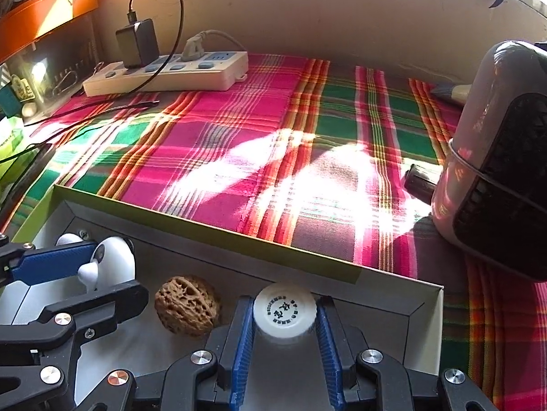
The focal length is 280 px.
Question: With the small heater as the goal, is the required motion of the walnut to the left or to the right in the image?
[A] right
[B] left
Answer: A

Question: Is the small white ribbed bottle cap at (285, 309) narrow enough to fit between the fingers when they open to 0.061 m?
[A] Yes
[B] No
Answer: A

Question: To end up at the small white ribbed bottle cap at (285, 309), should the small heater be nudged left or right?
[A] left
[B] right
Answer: A

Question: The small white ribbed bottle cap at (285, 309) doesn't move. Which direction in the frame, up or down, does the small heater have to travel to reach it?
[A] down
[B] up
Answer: A

